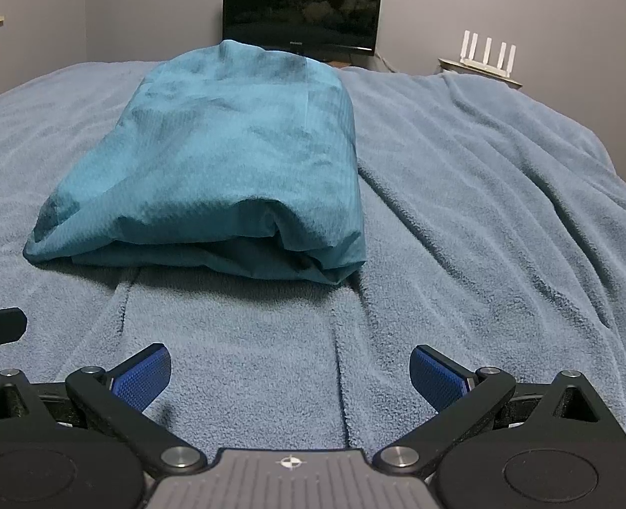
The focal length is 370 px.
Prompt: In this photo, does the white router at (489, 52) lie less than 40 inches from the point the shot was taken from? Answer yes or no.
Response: No

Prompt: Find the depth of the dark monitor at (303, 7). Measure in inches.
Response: 66

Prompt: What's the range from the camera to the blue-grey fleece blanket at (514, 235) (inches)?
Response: 13

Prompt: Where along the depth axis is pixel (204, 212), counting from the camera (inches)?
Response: 8

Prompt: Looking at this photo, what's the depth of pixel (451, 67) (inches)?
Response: 66

